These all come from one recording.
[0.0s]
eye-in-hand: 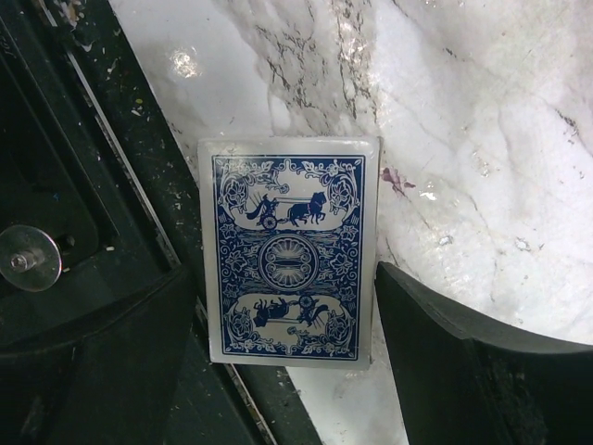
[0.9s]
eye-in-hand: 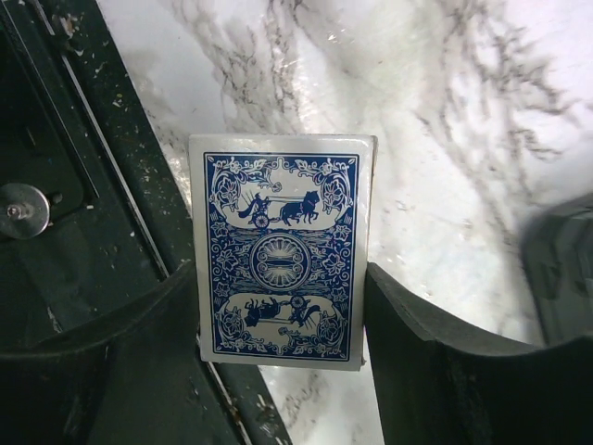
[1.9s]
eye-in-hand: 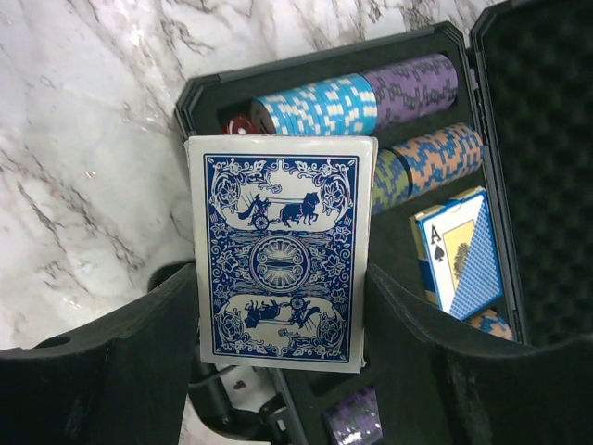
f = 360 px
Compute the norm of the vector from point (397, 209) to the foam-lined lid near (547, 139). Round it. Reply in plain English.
Around 14 centimetres.

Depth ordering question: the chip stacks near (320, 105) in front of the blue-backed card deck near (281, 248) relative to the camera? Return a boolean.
false

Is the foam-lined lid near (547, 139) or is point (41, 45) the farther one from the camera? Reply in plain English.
The foam-lined lid near (547, 139) sits farther back.

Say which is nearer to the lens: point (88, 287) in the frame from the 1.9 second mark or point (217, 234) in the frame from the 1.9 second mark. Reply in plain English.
Point (217, 234) in the frame from the 1.9 second mark.

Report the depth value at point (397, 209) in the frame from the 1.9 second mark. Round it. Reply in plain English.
It's 25 centimetres away.

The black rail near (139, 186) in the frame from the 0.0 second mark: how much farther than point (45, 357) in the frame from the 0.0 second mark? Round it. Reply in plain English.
The black rail near (139, 186) in the frame from the 0.0 second mark sits 11 centimetres further back.

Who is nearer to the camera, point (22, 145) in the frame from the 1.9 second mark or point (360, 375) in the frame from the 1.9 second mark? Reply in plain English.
It's point (22, 145) in the frame from the 1.9 second mark.

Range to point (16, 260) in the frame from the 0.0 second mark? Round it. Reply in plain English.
I'd estimate 15 centimetres.

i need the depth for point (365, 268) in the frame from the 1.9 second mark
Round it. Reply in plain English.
Around 13 centimetres.

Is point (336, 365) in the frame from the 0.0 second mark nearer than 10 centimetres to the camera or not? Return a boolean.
false

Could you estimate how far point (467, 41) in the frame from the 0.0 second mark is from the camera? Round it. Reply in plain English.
13 centimetres from the camera.

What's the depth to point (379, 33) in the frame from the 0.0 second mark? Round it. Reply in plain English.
The camera is 14 centimetres from point (379, 33) in the frame from the 0.0 second mark.

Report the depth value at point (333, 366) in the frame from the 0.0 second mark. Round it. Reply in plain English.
It's about 14 centimetres away.

